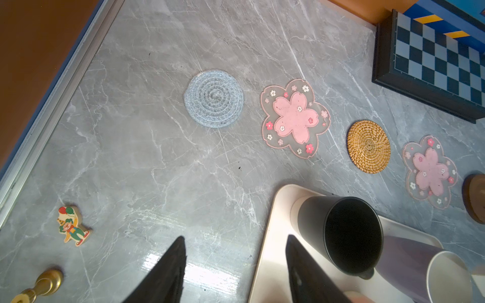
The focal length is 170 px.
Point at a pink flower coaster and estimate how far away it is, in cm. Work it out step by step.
Pixel: (297, 120)
Endpoints: (294, 79), (297, 156)
Size in the image = sqrt((297 - 294)^2 + (156 - 79)^2) = 77 px
Physical size: about 15.0 cm
Depth = focal length * physical size / size in the image = 170 * 15.0 / 77 = 33.1 cm
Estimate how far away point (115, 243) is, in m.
0.256
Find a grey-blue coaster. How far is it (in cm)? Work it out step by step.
Pixel: (213, 96)
Endpoints: (188, 85), (240, 112)
Size in the image = sqrt((240 - 188)^2 + (112 - 85)^2) = 59 px
Physical size: about 10.4 cm
Depth = focal length * physical size / size in the image = 170 * 10.4 / 59 = 30.0 cm
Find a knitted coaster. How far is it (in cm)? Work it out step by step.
Pixel: (367, 141)
Endpoints: (368, 120), (368, 173)
Size in the image = 173 - 120 = 53 px
Physical size: about 10.7 cm
Depth = focal length * physical size / size in the image = 170 * 10.7 / 53 = 34.3 cm
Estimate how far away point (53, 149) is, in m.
0.260
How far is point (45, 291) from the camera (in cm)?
22.3
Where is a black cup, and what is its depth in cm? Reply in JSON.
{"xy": [339, 223], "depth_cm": 28.3}
